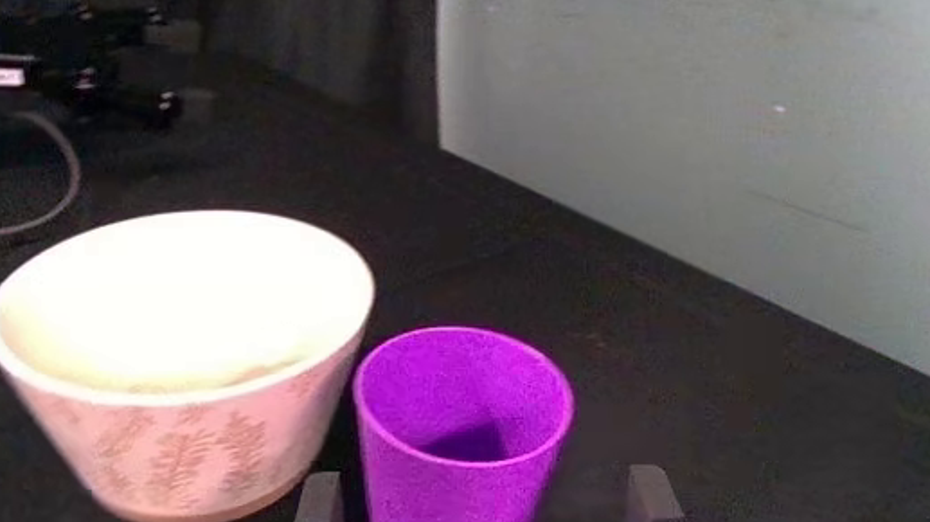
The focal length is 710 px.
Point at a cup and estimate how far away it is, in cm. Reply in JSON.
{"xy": [465, 465], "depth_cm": 18.0}
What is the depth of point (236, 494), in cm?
24.0
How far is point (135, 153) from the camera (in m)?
0.572
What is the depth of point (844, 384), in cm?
35.8
